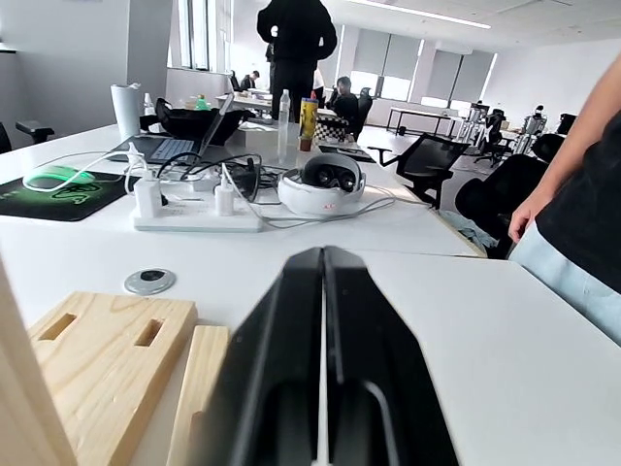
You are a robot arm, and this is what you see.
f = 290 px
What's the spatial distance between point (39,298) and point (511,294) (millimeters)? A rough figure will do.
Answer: 645mm.
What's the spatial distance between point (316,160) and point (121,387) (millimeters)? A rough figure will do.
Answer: 670mm.
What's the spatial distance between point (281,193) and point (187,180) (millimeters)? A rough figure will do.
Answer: 243mm.
